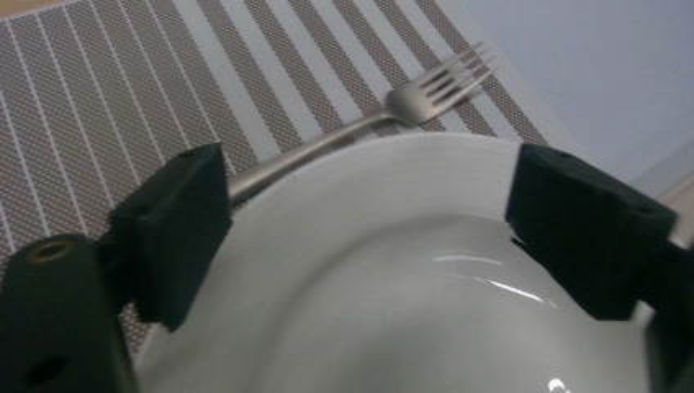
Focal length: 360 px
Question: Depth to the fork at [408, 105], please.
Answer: Approximately 178 millimeters

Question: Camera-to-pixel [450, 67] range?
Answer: Approximately 190 millimeters

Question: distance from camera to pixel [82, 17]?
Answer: Approximately 174 millimeters

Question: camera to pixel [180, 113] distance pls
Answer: Approximately 163 millimeters

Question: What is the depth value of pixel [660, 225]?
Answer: Approximately 67 millimeters

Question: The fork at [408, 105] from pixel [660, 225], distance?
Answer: Approximately 126 millimeters

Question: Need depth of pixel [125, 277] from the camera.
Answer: Approximately 69 millimeters

